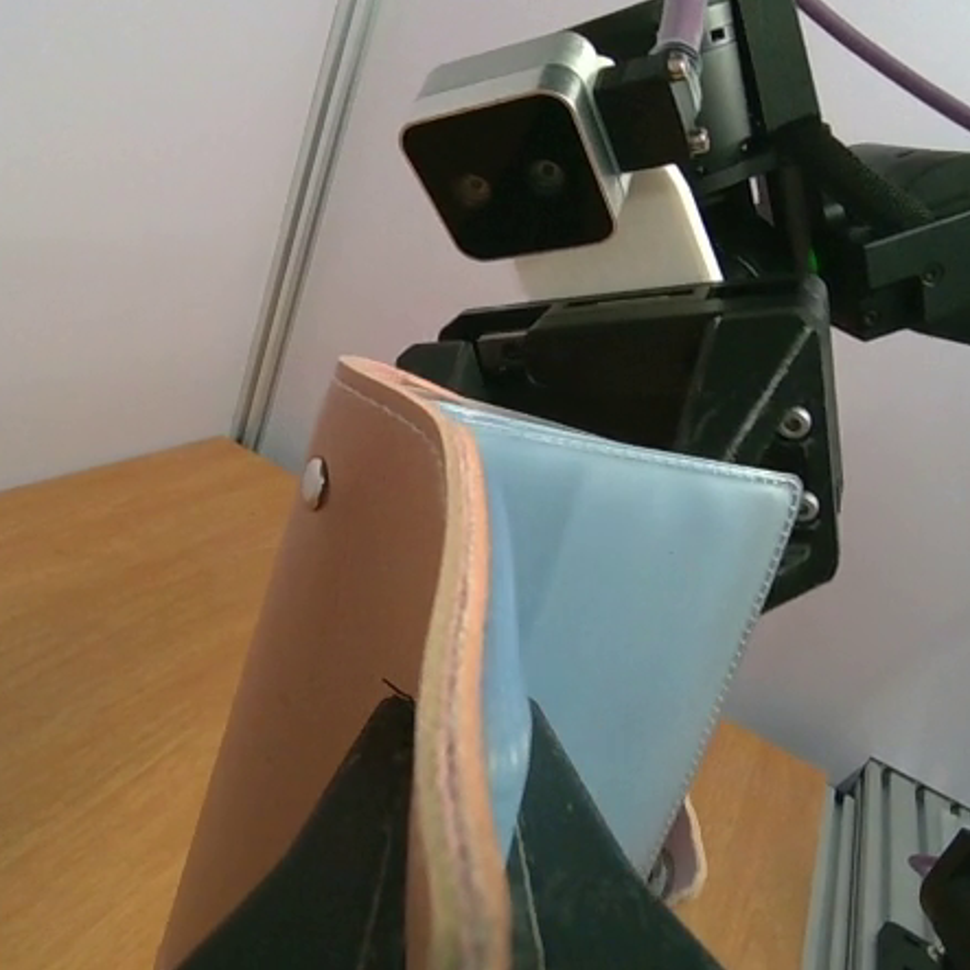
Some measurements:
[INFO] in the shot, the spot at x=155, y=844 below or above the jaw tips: Below.
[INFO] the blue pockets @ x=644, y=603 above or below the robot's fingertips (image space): Above.
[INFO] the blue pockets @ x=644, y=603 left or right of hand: Right.
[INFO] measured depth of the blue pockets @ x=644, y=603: 11 cm.
